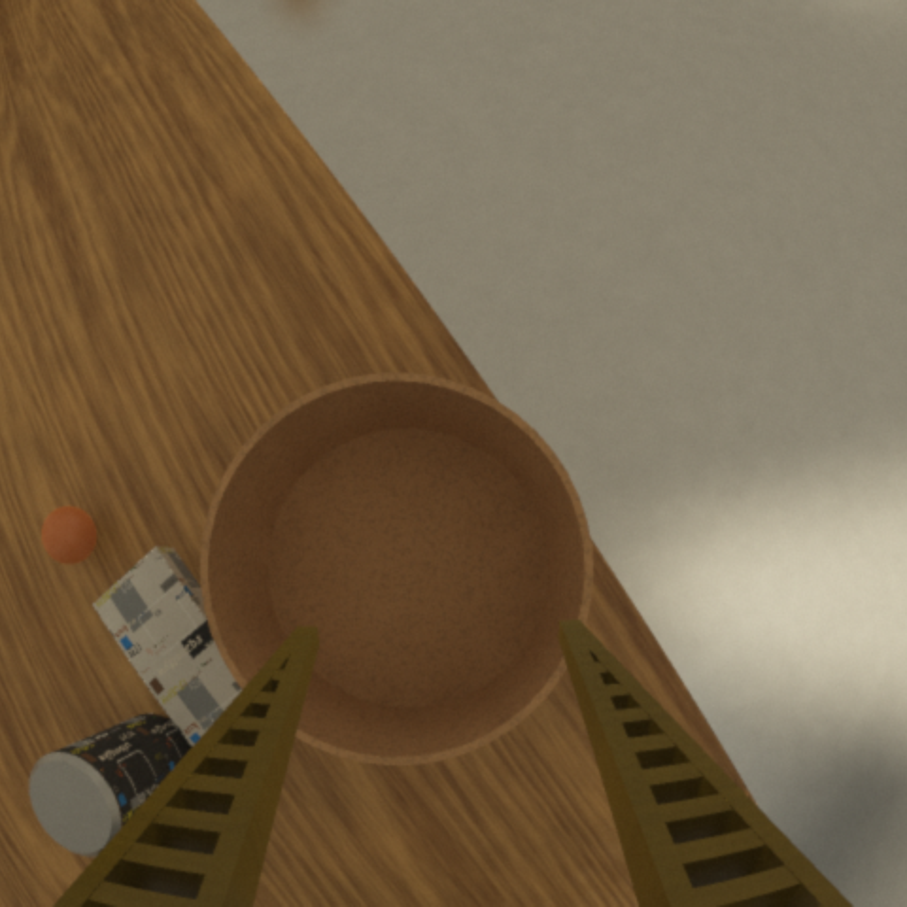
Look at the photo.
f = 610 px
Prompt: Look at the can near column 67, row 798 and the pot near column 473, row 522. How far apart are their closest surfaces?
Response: 3.9 inches

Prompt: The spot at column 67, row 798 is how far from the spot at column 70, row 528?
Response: 7.4 inches

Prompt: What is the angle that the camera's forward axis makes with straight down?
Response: 10 degrees

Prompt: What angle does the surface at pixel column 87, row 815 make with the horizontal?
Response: 0 degrees

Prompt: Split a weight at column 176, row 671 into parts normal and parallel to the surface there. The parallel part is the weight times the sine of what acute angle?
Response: 0 degrees

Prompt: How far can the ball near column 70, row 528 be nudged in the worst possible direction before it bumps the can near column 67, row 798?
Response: 4.7 inches

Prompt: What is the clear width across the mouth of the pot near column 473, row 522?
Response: 7.6 inches

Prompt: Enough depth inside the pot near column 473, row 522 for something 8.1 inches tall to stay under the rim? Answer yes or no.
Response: no

